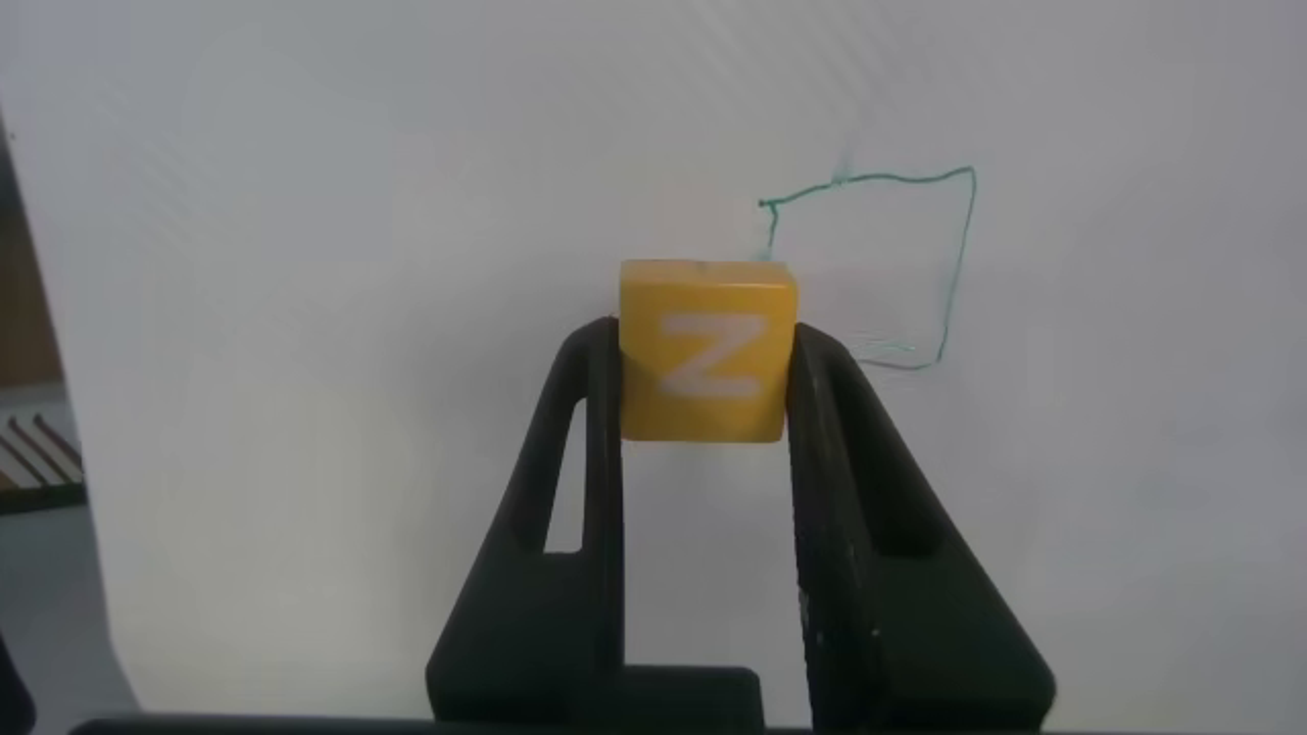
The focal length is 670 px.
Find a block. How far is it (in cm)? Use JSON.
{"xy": [709, 313], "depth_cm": 11.1}
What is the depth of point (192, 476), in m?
0.177
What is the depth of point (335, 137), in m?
0.143
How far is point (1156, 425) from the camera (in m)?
0.189
